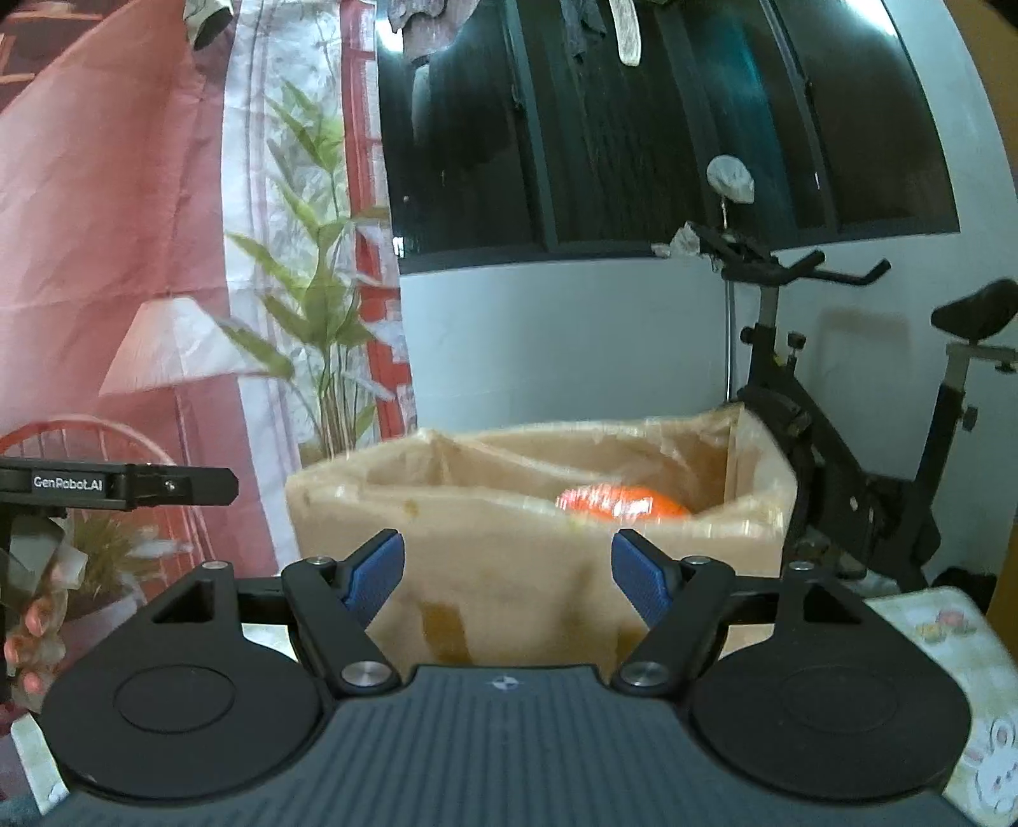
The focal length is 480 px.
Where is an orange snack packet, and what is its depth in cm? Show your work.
Pixel: (627, 503)
Edge pixels: (557, 497), (687, 510)
Size in the image = sqrt((687 - 557)^2 + (510 - 497)^2) = 131 px
True size: about 9.3 cm
Depth = focal length * true size / size in the image = 480 * 9.3 / 131 = 34.1 cm
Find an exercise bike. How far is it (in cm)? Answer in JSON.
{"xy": [833, 451], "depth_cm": 97.7}
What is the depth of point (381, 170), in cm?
85.9
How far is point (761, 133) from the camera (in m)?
1.388
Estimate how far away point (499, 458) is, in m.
0.427
